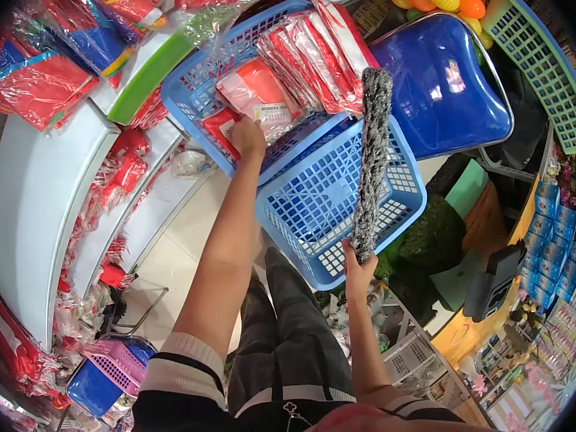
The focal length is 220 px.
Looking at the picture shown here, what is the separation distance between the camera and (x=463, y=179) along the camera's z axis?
3.577 feet

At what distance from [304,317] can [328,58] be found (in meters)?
0.753

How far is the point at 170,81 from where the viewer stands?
0.338 metres

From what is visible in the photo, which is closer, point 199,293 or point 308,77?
point 199,293

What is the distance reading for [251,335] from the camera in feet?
2.314

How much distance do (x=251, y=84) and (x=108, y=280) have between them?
1.167m

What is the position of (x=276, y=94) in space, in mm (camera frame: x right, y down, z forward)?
(-28, -307, 499)

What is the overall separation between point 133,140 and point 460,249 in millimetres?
1644

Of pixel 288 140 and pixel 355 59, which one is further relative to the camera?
pixel 288 140

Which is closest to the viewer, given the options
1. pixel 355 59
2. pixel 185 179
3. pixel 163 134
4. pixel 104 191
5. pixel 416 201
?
pixel 355 59

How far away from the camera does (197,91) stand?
1.584 ft

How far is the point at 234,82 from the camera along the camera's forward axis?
447 mm

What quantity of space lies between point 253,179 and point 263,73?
30.4cm

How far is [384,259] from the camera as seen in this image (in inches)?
47.03

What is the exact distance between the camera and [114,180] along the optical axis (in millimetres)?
415

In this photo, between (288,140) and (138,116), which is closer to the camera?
(138,116)

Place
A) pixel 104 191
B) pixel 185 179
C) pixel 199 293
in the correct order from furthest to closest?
1. pixel 185 179
2. pixel 104 191
3. pixel 199 293

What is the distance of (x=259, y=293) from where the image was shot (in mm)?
988

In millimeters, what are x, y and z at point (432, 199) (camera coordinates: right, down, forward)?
(837, -97, 1088)

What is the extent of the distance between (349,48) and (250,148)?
292 mm

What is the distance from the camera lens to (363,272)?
0.375m

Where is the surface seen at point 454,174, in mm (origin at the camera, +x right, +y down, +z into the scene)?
(1094, -271, 1134)

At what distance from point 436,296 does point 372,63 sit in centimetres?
144.1
